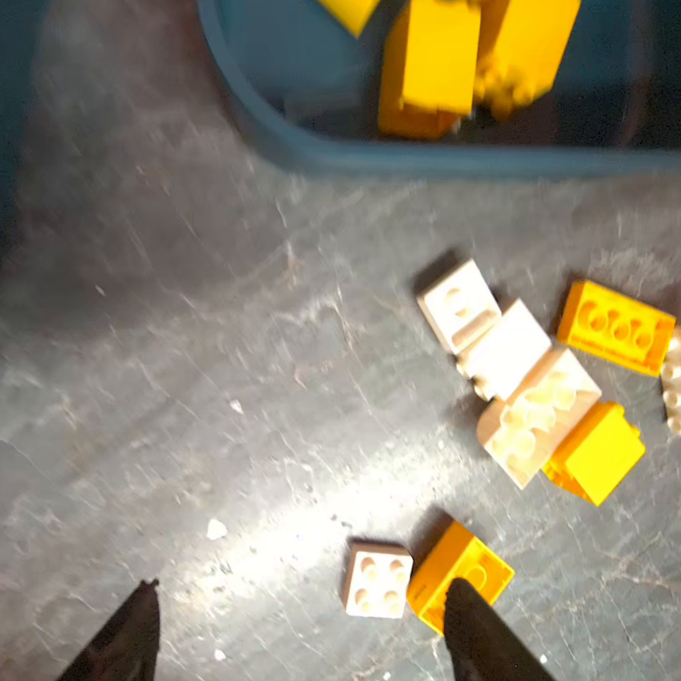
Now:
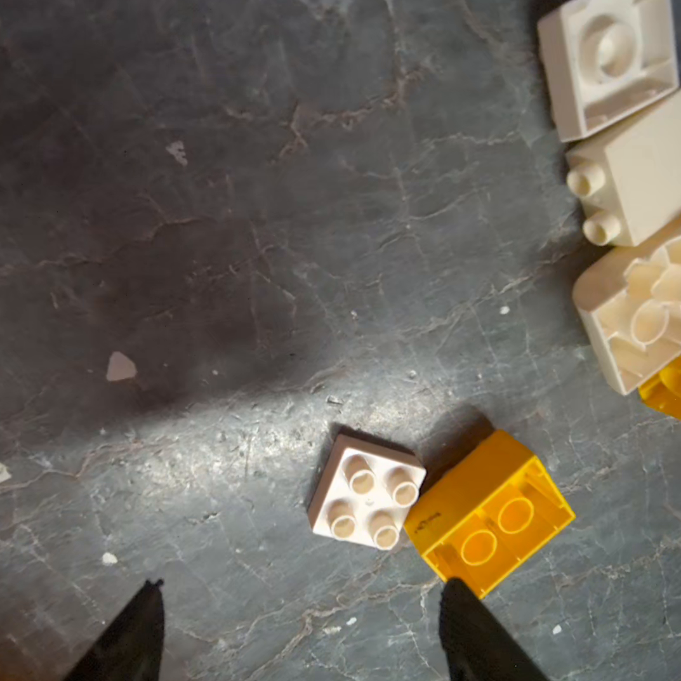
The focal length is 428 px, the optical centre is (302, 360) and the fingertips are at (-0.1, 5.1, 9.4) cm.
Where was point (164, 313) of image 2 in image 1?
[237, 492]
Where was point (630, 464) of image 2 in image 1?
[558, 525]
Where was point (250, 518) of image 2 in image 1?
[305, 611]
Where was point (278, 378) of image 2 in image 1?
[309, 516]
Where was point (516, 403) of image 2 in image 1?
[464, 500]
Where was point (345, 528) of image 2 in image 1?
[367, 607]
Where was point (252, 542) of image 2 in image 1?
[309, 628]
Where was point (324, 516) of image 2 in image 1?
[352, 601]
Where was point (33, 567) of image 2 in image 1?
[173, 669]
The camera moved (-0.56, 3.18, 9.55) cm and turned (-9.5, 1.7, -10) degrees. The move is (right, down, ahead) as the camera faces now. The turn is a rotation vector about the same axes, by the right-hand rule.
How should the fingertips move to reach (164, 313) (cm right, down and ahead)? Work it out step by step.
Match in image 1: (237, 492)
Lens distortion: small, but non-square pixels can throw off triangulation
Depth ≈ 12.5 cm
Right of the camera = (x − centre x) × depth / focal length = (164 − 302) × 12.5 / 428 = -4.0 cm
Down from the camera = (y − centre y) × depth / focal length = (313 − 360) × 12.5 / 428 = -1.4 cm
Offset = (right, down, depth) − fingertips = (-4.0, -1.4, 12.5) − (-0.1, 5.1, 9.4) = (-3.9, -6.5, 3.1) cm
Between the fingers? no
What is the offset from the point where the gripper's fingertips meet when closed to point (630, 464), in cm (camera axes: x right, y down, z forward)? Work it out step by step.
Match in image 1: (558, 525)
Lens distortion: small
Without the rotation = (558, 525) rotated by (9.5, -1.7, 10) degrees = (504, 483)
Disparity in x = 504 − 630 = -126 px
Pixels from centre = 504 − 302 = 202 px
Depth = (focal length × move right − pixels from centre × move ahead) / disparity = (428 × (-0.56) − 202 × 9.55) / (-126) = (-239.68 − 1929.1) / (-126) = -2168.78 / (-126) = 17.2 cm
Right of the camera ≈ 13.2 cm
Down from the camera ≈ 3.9 cm
Offset = (right, down, depth) − fingertips = (13.2, 3.9, 17.2) − (-0.1, 5.1, 9.4) = (13.3, -1.2, 7.8) cm
Between the fingers? no
